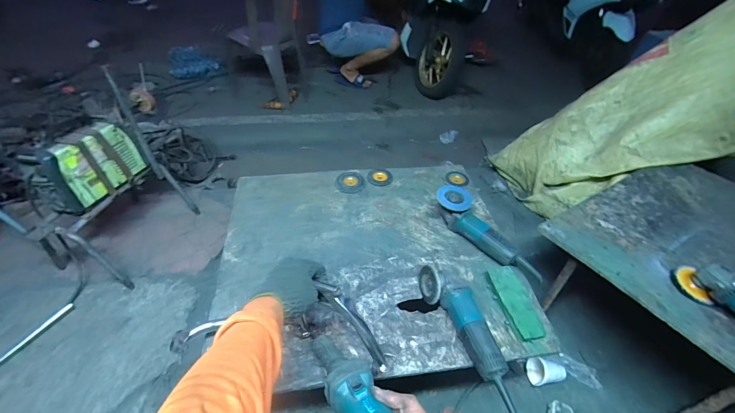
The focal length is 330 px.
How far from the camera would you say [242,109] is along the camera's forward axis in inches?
90.65

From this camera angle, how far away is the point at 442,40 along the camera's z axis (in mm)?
2196

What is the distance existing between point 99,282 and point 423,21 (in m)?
2.334

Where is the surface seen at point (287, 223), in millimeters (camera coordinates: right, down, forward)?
(-229, 48, 940)

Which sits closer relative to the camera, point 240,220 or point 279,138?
point 240,220

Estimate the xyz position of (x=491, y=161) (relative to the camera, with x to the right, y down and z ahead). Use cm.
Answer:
(62.2, -22.7, 165.5)

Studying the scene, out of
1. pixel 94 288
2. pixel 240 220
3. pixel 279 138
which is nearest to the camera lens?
pixel 240 220

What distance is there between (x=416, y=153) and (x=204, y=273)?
1378 millimetres

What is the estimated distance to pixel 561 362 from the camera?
103.5cm

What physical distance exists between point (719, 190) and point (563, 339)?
64.6cm

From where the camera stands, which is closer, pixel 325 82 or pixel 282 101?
pixel 282 101

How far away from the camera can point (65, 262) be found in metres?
1.179

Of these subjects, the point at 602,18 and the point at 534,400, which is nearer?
the point at 534,400

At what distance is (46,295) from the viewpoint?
111.9cm

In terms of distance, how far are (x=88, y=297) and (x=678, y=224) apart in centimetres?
185.3

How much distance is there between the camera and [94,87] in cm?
220.2

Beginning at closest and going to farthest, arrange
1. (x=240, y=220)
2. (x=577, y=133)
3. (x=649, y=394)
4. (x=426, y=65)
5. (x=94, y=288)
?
(x=240, y=220) < (x=649, y=394) < (x=94, y=288) < (x=577, y=133) < (x=426, y=65)

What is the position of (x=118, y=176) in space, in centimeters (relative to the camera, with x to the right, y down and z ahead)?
(-83.9, -10.0, 111.6)

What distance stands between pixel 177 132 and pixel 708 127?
2.151 m

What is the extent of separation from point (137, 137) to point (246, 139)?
2.981ft

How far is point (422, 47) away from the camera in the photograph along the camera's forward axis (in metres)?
2.458

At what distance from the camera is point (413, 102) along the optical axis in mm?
2369

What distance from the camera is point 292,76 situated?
7.551ft
